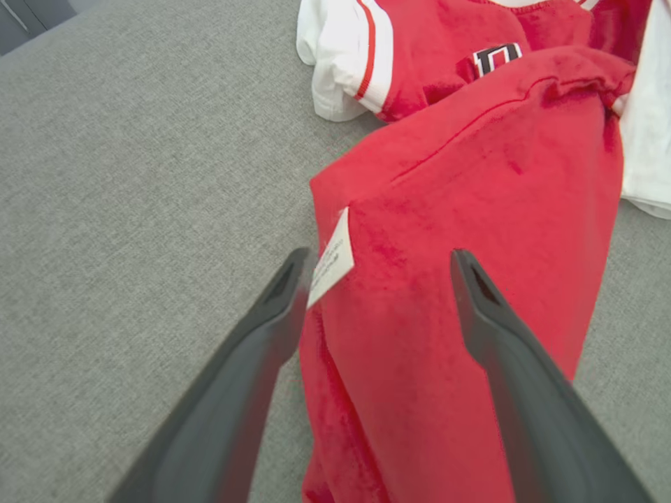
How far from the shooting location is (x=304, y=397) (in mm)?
153

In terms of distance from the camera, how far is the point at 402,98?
16.0cm

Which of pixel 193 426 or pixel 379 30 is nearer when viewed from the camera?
pixel 193 426

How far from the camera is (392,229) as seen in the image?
0.430ft

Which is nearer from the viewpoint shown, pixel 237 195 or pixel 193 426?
pixel 193 426

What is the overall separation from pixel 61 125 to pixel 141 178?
0.061 meters

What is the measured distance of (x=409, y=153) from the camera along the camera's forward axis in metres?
0.137

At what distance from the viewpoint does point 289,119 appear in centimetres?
19.5

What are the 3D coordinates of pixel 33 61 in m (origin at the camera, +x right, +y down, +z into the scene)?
(-0.187, -0.118, 0.216)

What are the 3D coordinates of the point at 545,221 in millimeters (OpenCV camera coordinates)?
(92, -13, 140)

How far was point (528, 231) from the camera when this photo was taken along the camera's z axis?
0.139 m

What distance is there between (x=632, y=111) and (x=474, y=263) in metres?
0.166

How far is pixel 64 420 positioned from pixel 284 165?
5.83 inches

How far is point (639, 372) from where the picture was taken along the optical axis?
17.0cm

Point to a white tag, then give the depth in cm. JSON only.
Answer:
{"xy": [332, 256], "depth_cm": 11.9}

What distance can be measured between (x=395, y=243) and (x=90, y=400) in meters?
0.143

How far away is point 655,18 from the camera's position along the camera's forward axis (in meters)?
0.165
